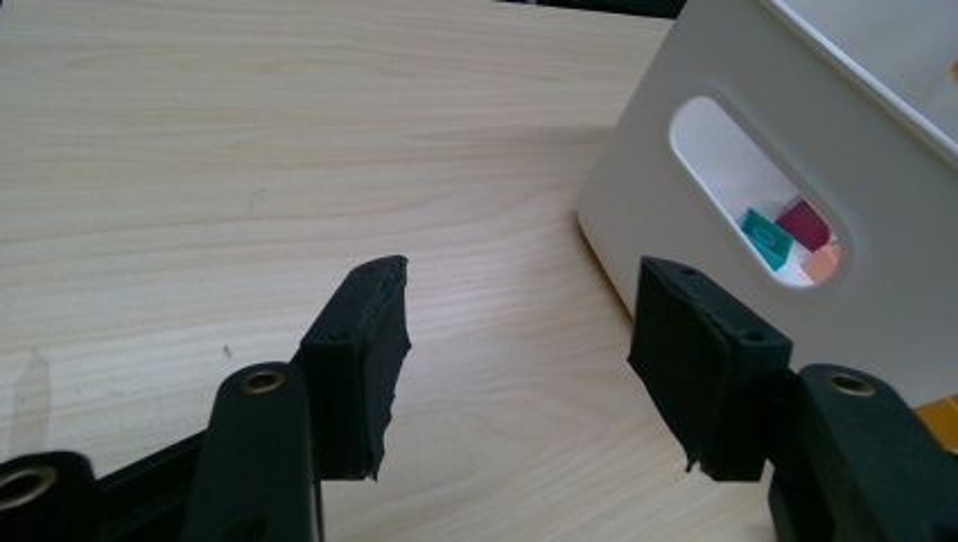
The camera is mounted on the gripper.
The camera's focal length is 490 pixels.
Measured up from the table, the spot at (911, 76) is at 0.098 m.
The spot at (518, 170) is 0.000 m above the table.
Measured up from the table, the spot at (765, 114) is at 0.123 m.
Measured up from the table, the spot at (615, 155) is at 0.059 m.
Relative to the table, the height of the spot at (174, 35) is 0.000 m.
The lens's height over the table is 0.194 m.
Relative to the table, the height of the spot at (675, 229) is 0.064 m.
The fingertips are 0.104 m off the table.
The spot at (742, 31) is 0.136 m above the table.
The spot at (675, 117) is 0.096 m above the table.
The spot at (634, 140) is 0.073 m above the table.
